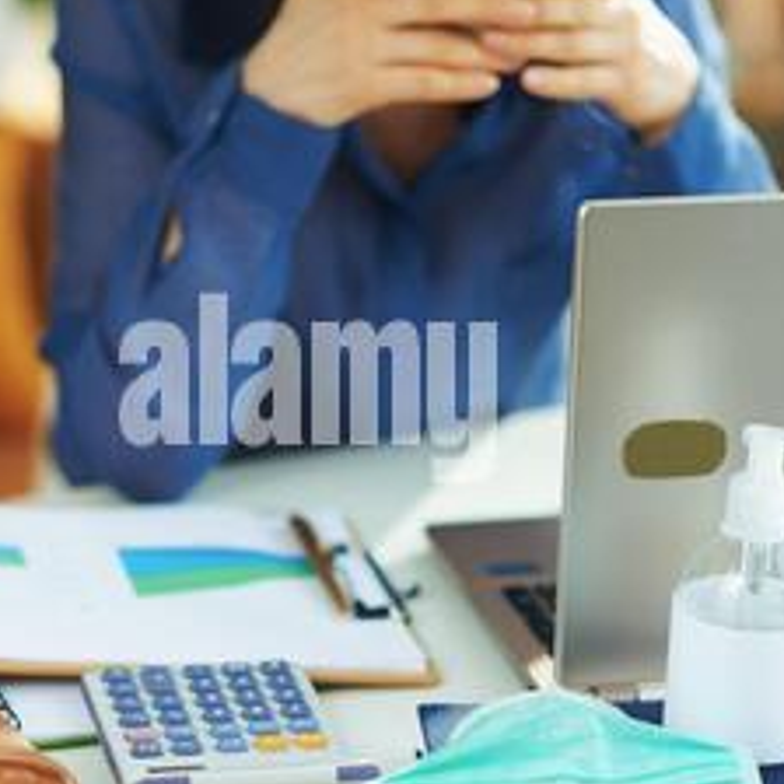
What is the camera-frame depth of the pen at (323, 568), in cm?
348.6
